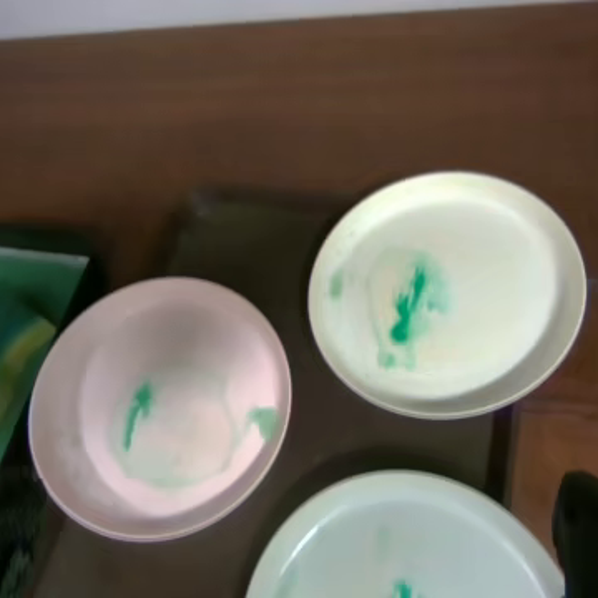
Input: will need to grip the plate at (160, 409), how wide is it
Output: 7.4 inches.
